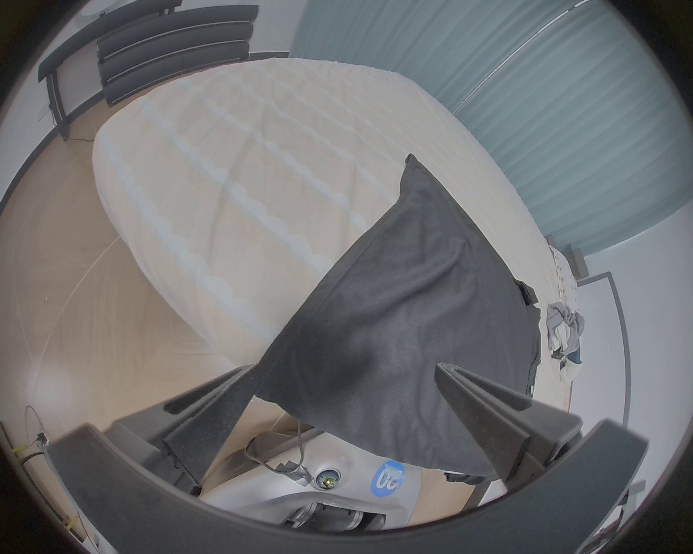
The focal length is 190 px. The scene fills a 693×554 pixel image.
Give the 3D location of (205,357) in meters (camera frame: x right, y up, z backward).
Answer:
(-0.377, -0.219, -0.406)

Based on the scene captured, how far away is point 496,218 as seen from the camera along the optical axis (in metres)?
0.442

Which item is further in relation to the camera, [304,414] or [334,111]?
[334,111]

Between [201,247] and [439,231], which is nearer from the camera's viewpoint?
[201,247]

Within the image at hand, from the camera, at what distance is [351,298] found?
0.584ft

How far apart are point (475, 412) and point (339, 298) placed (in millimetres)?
136

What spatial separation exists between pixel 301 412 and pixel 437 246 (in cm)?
26.1

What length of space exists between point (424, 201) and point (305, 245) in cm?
21.2

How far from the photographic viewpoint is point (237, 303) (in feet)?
0.455

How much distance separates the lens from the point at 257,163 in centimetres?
17.6

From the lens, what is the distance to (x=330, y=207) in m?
0.200

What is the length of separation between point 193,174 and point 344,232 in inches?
6.82

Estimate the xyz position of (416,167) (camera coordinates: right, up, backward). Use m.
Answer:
(0.128, 0.197, -0.297)

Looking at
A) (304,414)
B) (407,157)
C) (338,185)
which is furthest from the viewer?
(407,157)

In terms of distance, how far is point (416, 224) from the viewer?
0.820 feet

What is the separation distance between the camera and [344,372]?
0.154 metres

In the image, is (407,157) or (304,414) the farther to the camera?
(407,157)

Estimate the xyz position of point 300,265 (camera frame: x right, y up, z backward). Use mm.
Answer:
(-41, 10, -168)

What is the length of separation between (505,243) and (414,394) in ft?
1.585

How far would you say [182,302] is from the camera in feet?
0.441

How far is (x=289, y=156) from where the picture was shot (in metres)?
0.196

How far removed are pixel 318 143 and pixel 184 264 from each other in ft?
0.730

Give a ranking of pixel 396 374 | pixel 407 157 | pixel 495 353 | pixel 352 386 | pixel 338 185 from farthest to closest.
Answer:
pixel 407 157
pixel 495 353
pixel 338 185
pixel 396 374
pixel 352 386
